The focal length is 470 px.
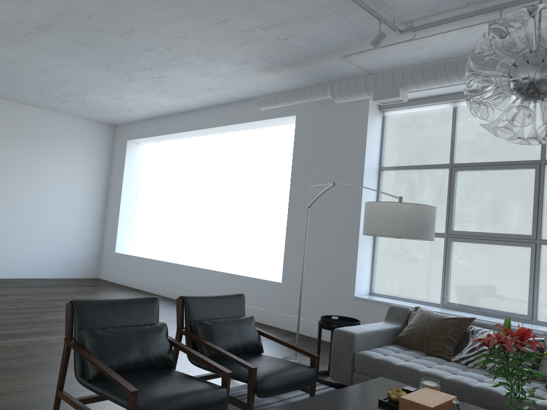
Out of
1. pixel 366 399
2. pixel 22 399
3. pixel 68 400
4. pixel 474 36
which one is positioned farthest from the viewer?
pixel 474 36

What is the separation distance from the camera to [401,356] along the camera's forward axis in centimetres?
350

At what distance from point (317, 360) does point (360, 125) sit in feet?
10.4

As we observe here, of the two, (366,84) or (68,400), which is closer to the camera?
(68,400)

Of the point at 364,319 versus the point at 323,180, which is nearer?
the point at 364,319

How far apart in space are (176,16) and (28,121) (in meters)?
5.63

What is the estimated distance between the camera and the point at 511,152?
717 inches

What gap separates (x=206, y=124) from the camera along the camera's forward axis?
7851 millimetres

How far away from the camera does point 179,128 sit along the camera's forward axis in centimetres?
839

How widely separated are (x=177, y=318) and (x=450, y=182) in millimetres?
3309

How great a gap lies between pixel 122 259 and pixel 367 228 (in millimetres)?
7380

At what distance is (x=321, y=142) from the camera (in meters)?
6.10

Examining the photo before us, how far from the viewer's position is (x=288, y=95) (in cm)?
566

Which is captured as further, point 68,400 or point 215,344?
point 215,344

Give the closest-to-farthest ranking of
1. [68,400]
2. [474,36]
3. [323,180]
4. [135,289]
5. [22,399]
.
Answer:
[68,400], [22,399], [474,36], [323,180], [135,289]

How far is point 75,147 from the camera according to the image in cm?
948

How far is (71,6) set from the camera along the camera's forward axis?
4532mm

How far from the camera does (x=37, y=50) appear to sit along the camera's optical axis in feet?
19.2

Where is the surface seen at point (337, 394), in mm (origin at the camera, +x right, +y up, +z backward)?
(340, -1005, -2506)

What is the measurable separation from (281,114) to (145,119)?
3654 mm

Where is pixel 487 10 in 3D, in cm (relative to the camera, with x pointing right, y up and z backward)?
(171, 155, -378)

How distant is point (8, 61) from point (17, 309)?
3289mm

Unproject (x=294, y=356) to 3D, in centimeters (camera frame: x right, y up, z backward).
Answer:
(20, -150, -469)
